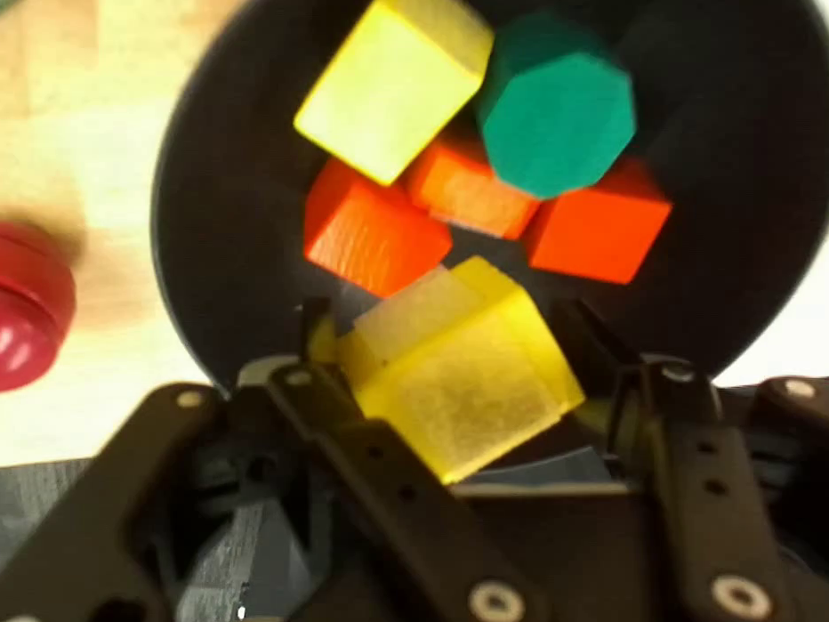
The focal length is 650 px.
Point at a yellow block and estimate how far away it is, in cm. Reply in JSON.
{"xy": [401, 78], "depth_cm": 15.9}
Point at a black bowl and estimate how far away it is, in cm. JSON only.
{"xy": [726, 52], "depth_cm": 16.4}
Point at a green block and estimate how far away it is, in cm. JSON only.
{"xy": [556, 94], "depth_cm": 16.6}
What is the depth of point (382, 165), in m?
0.18
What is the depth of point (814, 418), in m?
0.11
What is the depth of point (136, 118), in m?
0.21
